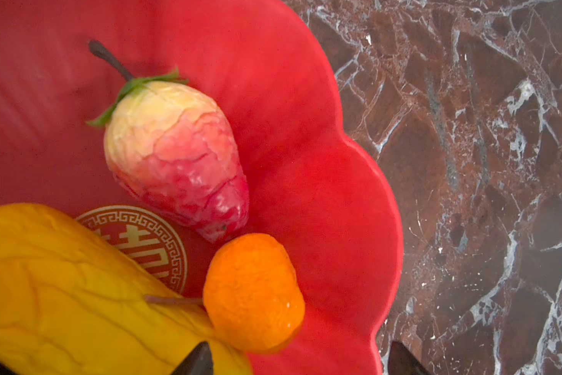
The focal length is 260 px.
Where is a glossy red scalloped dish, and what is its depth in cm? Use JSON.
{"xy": [22, 83], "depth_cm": 10.5}
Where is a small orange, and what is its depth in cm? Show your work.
Pixel: (254, 300)
Edge pixels: (229, 242), (277, 351)
Apparent size = √((277 − 229)² + (351 − 242)²) = 119 px
True size ≈ 4.5 cm
Depth = focal length × true size ÷ apparent size = 260 × 4.5 ÷ 119 = 9.8 cm
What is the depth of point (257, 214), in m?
0.14
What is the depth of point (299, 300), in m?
0.11
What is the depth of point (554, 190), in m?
0.27
